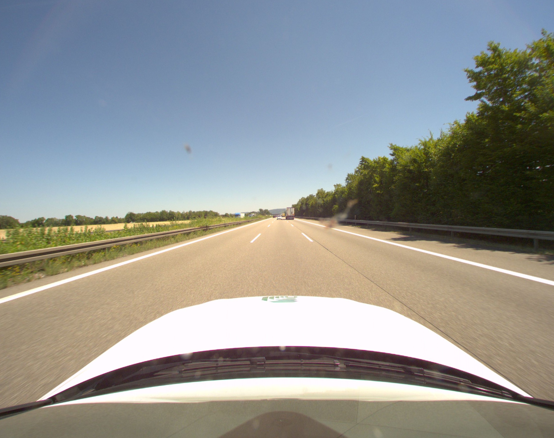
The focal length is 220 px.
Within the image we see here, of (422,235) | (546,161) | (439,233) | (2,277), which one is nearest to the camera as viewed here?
(2,277)

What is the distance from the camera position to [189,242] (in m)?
13.5

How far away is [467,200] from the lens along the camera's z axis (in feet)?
42.4

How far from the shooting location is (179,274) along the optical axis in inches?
231

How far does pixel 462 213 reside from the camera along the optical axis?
13076mm

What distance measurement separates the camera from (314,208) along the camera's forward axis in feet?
238

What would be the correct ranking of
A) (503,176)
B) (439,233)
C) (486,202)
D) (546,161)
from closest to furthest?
1. (546,161)
2. (503,176)
3. (486,202)
4. (439,233)

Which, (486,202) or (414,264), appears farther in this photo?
(486,202)

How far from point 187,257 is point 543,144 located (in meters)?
14.7

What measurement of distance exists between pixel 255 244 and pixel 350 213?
2478 cm

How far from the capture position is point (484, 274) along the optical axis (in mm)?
5342

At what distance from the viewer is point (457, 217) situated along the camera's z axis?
44.4ft

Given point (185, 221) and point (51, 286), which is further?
point (185, 221)

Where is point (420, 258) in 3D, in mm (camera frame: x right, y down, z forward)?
(4770, 1287, 7333)

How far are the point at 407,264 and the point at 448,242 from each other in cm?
671

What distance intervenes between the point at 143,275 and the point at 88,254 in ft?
12.4

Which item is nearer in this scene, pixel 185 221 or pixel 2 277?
pixel 2 277

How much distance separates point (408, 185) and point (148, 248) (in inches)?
773

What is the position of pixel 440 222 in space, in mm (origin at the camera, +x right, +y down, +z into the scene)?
(11406, 234, 15377)

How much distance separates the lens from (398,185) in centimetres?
1970

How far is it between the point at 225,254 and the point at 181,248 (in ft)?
10.0

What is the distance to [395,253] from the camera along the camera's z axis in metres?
8.30

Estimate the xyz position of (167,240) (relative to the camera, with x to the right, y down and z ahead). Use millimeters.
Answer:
(-6241, 1189, 12424)
